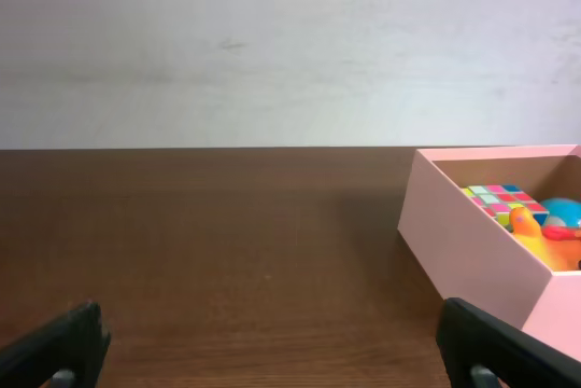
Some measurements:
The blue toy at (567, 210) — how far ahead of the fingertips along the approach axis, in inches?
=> 9.2 in.
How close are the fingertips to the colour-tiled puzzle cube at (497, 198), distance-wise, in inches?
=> 14.2 in, roughly.
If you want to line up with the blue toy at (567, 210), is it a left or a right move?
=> Right.
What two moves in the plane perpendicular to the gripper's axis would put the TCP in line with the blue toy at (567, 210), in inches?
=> Go 11.5 in right and 3.7 in down.
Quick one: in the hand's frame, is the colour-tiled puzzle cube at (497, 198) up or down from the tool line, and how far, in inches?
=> Move the gripper 3.6 in down.
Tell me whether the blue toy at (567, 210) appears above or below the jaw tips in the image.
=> In the image, the blue toy at (567, 210) is above the jaw tips.
